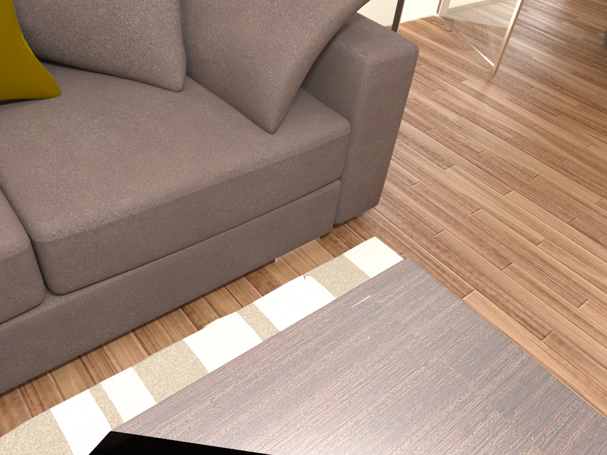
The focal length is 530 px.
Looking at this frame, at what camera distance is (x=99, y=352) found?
161 centimetres

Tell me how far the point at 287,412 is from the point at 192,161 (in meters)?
0.78

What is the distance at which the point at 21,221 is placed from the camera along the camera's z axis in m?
1.26

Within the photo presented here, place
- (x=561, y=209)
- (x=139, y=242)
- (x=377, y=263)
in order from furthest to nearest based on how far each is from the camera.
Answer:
(x=561, y=209), (x=377, y=263), (x=139, y=242)

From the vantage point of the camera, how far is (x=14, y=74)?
58.0 inches

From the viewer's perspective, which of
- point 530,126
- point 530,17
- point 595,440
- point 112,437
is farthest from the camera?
point 530,17

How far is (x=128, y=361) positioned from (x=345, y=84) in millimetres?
1107

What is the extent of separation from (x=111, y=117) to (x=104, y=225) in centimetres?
40

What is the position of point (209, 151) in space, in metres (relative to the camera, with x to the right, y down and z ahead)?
(-0.27, -0.22, 1.49)

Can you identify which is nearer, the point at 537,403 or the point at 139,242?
the point at 537,403

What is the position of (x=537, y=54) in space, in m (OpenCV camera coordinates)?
(1.69, -1.25, 3.79)

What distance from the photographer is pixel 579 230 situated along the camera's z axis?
91.4 inches

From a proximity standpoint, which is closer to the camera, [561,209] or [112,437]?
[112,437]

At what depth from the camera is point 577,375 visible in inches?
68.5

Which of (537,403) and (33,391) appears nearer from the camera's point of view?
(537,403)

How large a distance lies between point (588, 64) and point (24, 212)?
3.85 metres

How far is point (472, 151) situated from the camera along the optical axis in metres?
2.71

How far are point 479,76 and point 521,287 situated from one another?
1859mm

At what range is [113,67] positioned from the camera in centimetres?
165

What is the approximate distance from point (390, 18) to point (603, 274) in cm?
151

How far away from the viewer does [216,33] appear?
1.60 meters

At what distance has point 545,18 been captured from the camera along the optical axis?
4406mm

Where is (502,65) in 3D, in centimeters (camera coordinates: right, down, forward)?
(135, -110, 358)
